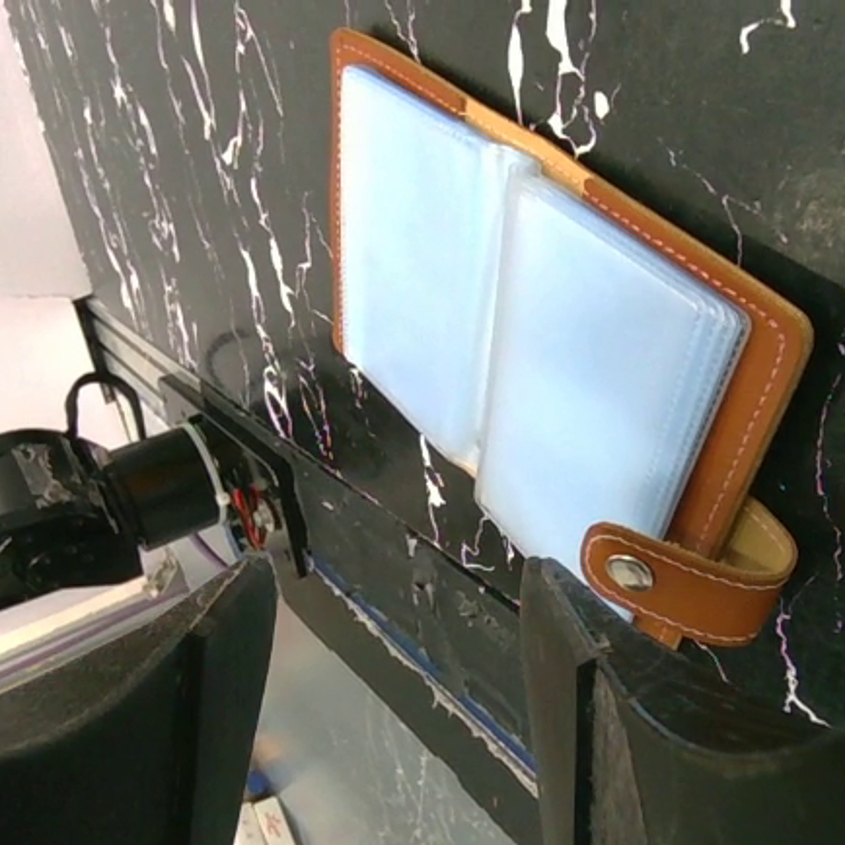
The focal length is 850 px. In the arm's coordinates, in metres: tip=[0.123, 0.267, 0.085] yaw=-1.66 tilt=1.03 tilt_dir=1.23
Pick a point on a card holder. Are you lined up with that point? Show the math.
Card holder: pixel (581, 351)
Going straight down, the gripper lands at: (632, 470)
Gap right in the picture ≈ -0.020 m
Gap up in the picture ≈ 0.018 m
Picture right, in the arm's axes = (cos(yaw), sin(yaw)) = (cos(-1.66), sin(-1.66)) = (-0.089, -0.996)
Picture up, in the arm's axes = (-sin(yaw), cos(yaw)) = (0.996, -0.089)
Move = gap right · picture right + gap up · picture up = -0.020 · (-0.089, -0.996) + 0.018 · (0.996, -0.089) = (0.020, 0.018) m
Target = tip + move = (0.123, 0.267) + (0.020, 0.018) = (0.143, 0.285) m
Distance to move = √(0.020² + 0.018²) = 0.027 m
Lined up (within 0.02 m)? 0.027 ≥ 0.02, so no
